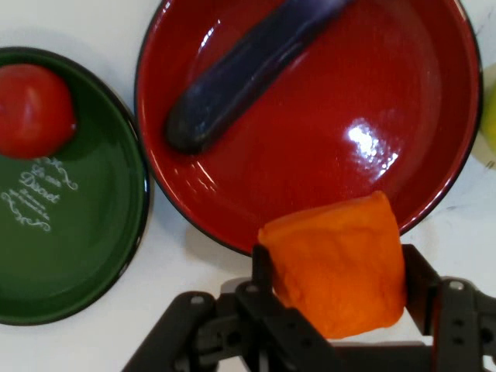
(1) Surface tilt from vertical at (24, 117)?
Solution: around 62°
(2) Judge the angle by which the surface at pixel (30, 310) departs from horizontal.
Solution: around 65°
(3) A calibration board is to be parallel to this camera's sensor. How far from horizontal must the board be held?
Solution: around 9°
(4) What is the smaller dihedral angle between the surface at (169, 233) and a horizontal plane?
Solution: around 0°
